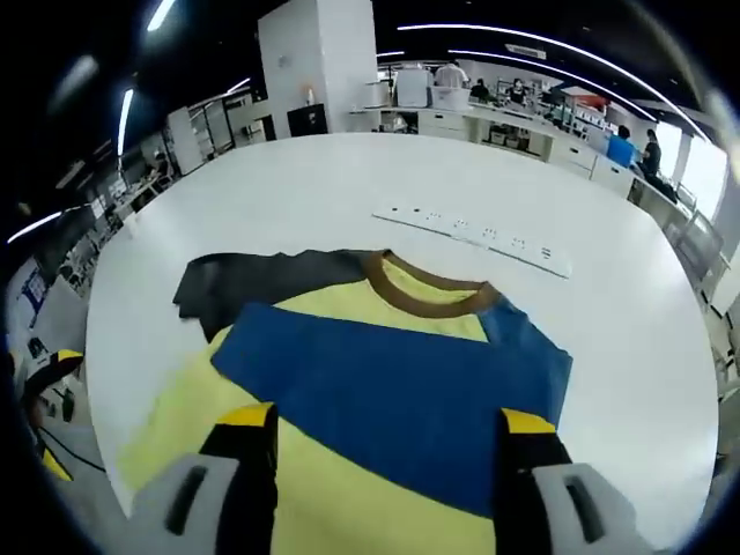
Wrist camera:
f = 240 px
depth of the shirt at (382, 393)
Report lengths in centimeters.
17.3

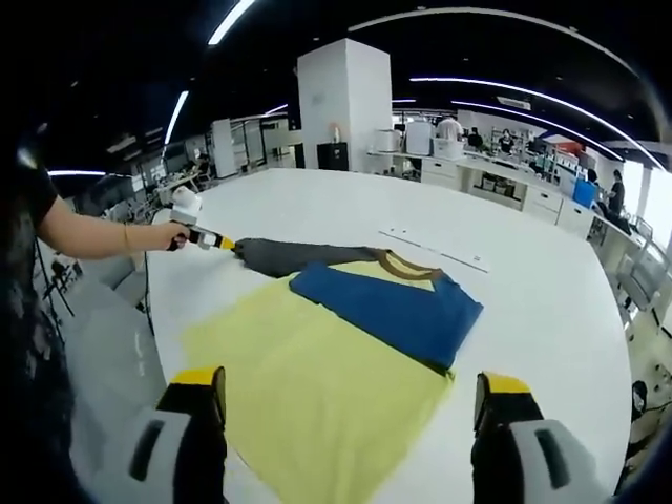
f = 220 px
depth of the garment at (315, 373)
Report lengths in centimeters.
25.4

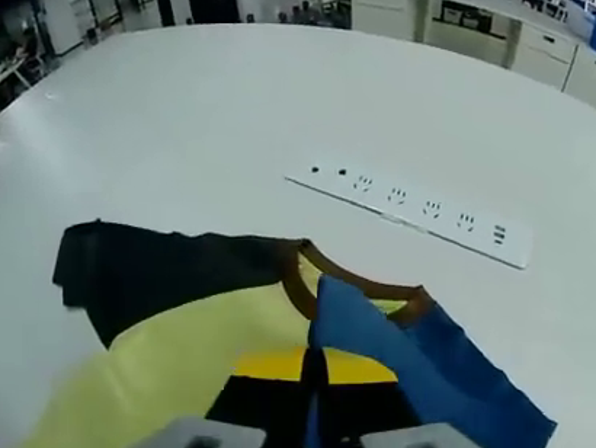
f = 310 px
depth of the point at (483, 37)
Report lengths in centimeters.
284.1

